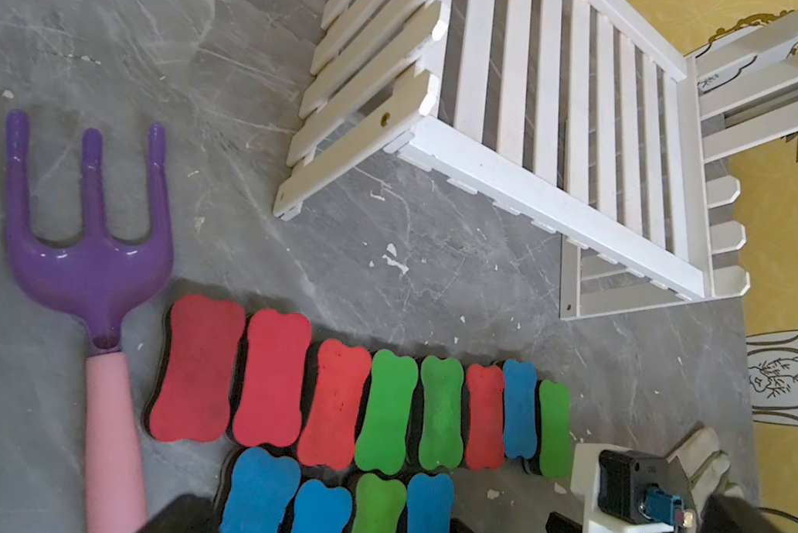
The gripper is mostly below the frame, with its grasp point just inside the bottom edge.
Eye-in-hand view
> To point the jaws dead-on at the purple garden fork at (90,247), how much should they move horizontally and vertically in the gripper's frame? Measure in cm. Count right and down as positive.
-18.7, 4.1
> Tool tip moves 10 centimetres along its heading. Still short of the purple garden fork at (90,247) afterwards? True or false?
true
